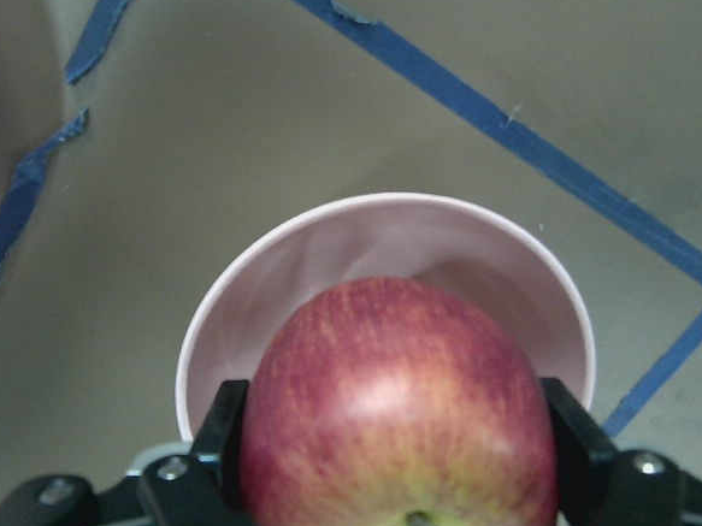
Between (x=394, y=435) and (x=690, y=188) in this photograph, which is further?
(x=690, y=188)

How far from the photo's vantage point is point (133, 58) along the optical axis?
17.6cm

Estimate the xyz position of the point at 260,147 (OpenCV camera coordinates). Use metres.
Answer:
(-0.030, -0.039, 0.188)

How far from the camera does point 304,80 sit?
183mm

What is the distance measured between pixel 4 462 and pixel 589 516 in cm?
21.3

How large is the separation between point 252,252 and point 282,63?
0.06 m

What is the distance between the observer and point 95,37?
0.17 meters

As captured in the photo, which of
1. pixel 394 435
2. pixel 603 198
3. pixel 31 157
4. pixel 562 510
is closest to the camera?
pixel 394 435

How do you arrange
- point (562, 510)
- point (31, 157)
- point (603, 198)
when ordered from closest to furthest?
point (562, 510) → point (31, 157) → point (603, 198)

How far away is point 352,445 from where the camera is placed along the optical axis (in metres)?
0.11

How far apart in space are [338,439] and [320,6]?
0.13 m

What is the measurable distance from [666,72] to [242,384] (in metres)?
0.17

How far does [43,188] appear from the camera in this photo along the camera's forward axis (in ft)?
0.61

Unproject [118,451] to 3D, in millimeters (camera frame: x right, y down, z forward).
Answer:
(-91, 74, 220)

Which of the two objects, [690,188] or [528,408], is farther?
[690,188]

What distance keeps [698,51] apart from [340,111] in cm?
12.3

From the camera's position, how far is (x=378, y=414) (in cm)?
10.8

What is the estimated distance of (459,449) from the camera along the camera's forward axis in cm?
10.7

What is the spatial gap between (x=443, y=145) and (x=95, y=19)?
0.12 metres

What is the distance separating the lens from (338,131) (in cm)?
18.9

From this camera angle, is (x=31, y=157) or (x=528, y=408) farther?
(x=31, y=157)

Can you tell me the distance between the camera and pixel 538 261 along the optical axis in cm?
20.9

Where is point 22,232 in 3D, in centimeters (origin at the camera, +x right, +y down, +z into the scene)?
(-11.1, -1.0, 19.0)
